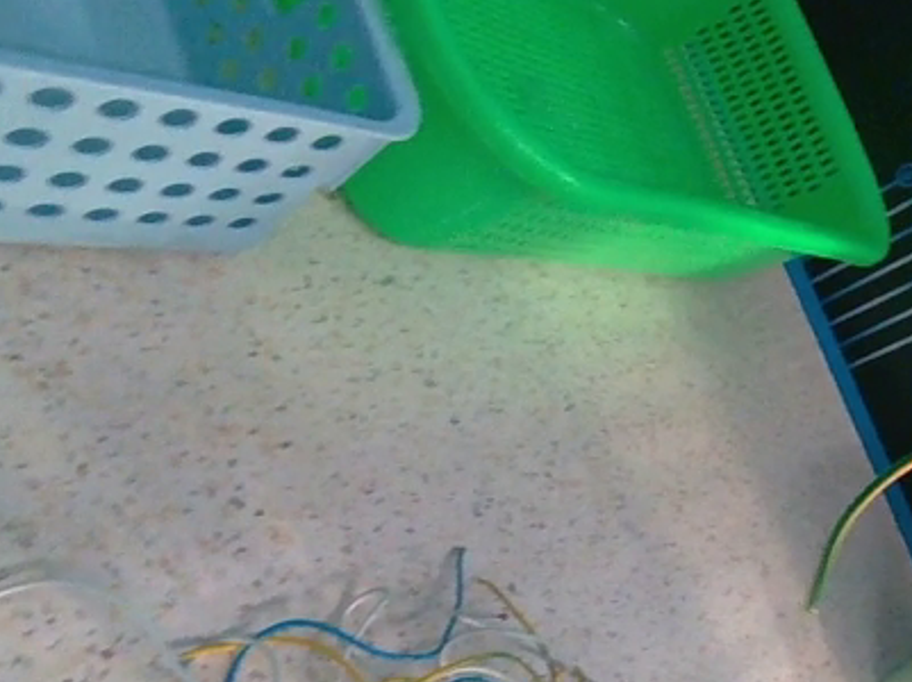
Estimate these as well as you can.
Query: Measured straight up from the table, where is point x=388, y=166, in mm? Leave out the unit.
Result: 39
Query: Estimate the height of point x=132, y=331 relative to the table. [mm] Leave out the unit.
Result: 0
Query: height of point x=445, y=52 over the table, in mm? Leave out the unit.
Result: 96
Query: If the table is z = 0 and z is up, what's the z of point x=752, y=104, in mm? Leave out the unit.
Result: 55
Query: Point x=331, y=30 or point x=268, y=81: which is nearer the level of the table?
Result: point x=268, y=81
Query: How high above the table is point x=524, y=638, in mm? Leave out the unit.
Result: 0
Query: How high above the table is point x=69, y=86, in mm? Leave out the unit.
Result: 77
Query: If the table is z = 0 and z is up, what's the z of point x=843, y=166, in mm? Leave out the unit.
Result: 89
